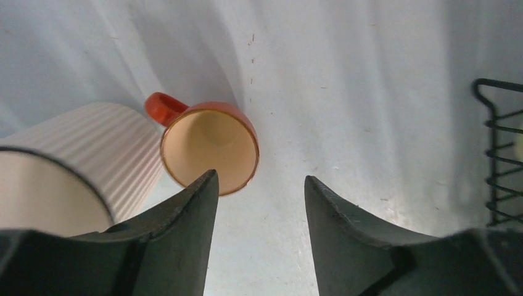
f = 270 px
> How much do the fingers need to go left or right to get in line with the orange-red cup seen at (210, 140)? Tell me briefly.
About 4.2 cm to the left.
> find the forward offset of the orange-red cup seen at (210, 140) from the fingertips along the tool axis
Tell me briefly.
Looks like 6.6 cm.
